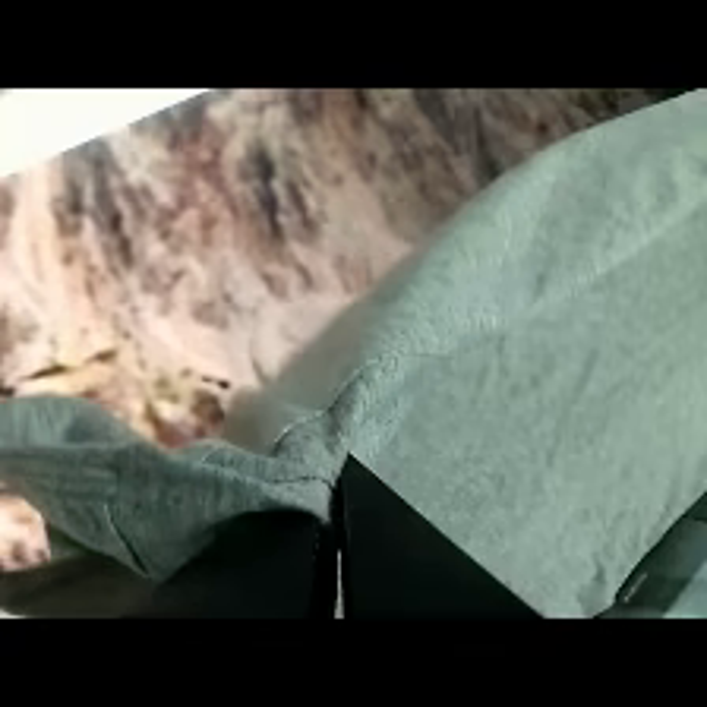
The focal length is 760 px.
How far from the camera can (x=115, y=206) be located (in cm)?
32.9

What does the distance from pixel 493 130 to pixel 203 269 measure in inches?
8.58

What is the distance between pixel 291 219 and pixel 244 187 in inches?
1.18

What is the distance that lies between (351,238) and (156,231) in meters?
0.111

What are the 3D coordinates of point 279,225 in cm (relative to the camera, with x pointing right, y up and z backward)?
(-2.5, 7.0, -37.9)

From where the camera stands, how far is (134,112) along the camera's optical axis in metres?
0.333

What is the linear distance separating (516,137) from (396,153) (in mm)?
98

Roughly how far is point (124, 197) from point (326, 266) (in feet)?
0.363

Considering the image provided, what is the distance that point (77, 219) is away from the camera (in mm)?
320

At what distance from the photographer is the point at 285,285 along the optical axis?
1.248ft

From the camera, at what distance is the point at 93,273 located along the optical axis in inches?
12.73

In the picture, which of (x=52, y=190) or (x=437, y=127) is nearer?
(x=52, y=190)

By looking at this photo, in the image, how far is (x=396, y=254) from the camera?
0.421 meters

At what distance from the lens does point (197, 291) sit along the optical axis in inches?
13.85

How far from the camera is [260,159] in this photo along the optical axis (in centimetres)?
37.3

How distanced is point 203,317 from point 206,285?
0.015 metres

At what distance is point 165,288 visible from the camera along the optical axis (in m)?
0.343

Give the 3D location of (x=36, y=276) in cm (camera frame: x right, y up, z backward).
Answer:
(-12.0, 3.7, -30.9)

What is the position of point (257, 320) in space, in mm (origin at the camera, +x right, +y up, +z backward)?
(-35, 22, -370)
